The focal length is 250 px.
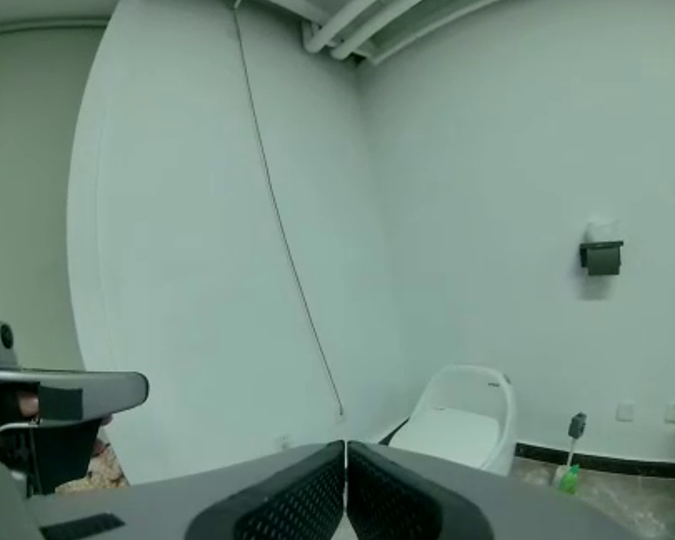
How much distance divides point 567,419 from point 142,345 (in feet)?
6.00

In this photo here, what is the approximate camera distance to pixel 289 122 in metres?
1.22

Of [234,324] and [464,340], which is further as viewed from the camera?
[464,340]

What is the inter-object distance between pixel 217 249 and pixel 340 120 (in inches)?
43.85

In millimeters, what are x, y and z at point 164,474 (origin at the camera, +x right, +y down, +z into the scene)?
(-606, 650, 576)

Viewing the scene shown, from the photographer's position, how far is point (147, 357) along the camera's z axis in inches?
26.23

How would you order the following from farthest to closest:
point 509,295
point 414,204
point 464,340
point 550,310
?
point 414,204, point 464,340, point 509,295, point 550,310

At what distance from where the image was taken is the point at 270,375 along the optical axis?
3.056ft

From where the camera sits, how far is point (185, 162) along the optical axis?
866 millimetres

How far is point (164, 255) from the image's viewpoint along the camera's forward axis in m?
0.77

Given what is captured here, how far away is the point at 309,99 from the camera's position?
133.8 cm

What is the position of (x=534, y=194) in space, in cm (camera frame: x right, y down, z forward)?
(89.0, -38.9, 98.6)

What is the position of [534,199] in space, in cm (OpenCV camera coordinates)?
(89.2, -36.6, 98.9)

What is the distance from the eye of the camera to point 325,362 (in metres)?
1.12

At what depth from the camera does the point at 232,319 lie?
88.4 centimetres

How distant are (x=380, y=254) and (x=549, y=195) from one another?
0.94m

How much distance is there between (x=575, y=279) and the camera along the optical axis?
85.7cm

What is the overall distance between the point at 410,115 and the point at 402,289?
1069 mm

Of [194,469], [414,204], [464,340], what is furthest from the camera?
[414,204]

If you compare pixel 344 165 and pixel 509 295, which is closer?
pixel 509 295

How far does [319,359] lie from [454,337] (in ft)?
2.55

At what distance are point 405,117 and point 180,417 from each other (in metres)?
1.88

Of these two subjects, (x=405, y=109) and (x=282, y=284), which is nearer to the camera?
(x=282, y=284)
